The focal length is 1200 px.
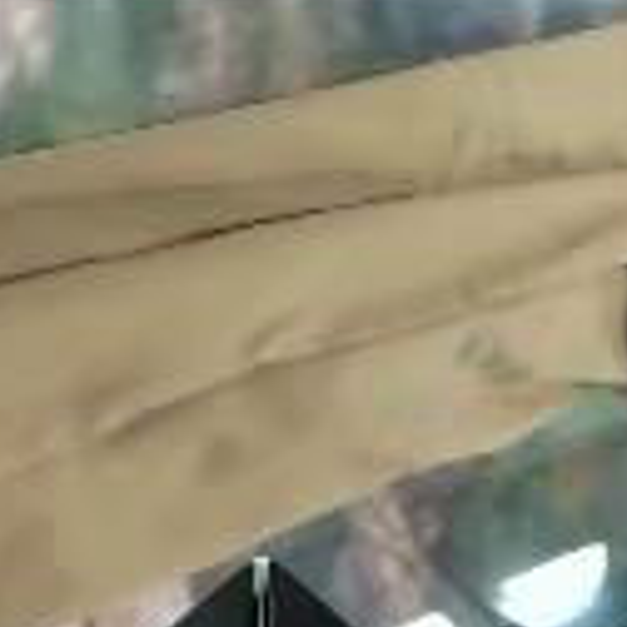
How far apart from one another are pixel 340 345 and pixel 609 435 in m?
0.222

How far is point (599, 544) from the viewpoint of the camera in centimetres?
65.3

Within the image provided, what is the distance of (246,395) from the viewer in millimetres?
439

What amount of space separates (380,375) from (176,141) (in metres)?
0.143

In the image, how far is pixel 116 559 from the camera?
16.28 inches

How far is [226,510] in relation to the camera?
1.451 ft

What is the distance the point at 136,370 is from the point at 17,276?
5.3 cm

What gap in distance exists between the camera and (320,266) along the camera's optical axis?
0.443 meters

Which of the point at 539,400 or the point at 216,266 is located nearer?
the point at 216,266

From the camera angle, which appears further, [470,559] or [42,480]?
[470,559]

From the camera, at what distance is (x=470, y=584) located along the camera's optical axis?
1.898ft

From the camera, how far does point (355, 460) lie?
1.599 ft

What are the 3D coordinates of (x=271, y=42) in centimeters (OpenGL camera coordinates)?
(-1.4, 9.1, -41.0)

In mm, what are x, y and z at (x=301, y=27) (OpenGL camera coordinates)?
(-4, 97, -416)

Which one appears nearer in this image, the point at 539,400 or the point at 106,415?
the point at 106,415

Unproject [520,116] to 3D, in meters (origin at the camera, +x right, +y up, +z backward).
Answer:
(0.085, 0.081, -0.508)

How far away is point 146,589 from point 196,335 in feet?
0.319

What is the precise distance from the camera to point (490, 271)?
0.515 m

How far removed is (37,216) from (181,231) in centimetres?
5.6

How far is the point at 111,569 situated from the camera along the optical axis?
0.414m

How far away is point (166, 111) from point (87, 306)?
0.225 feet
